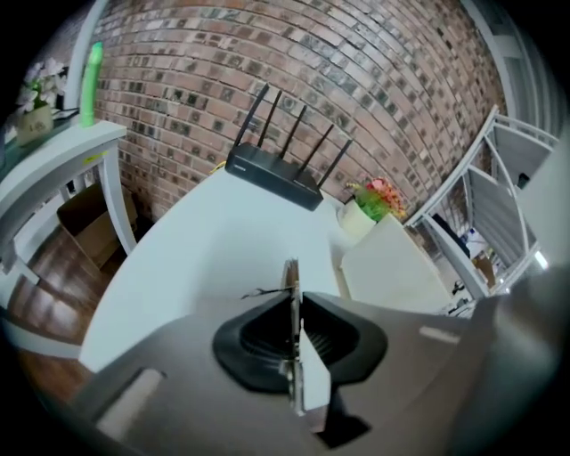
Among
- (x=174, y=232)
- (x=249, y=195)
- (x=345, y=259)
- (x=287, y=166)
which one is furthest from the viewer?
(x=287, y=166)

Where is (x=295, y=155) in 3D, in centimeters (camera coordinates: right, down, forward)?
(2.1, -26.8, 46.8)

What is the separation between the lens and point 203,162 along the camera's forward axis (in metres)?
0.456

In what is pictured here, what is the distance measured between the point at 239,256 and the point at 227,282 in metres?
0.037

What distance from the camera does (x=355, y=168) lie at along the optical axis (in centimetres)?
49.9

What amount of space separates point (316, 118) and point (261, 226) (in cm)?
43.5

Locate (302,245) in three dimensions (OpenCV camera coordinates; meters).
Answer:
(0.022, 0.033, 0.231)

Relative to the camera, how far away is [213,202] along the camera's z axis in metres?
0.187

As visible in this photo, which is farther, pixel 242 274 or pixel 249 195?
pixel 249 195

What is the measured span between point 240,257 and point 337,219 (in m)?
0.341

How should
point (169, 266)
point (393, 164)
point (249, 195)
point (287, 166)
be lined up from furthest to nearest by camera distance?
1. point (393, 164)
2. point (287, 166)
3. point (249, 195)
4. point (169, 266)

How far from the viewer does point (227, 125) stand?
0.382 metres

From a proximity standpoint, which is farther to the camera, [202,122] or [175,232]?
[202,122]

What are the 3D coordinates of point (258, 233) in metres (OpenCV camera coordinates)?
(-0.046, 0.011, 0.197)

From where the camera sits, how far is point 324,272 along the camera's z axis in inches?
8.39

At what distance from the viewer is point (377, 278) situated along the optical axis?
0.151m

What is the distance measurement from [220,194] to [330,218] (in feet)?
0.984

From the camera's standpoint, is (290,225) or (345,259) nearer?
(345,259)

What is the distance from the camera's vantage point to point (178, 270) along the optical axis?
10.5 centimetres

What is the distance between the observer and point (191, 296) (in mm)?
97

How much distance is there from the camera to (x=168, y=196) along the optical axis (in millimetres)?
532

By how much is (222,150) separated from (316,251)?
493 millimetres

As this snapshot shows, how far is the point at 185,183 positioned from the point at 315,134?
586 mm
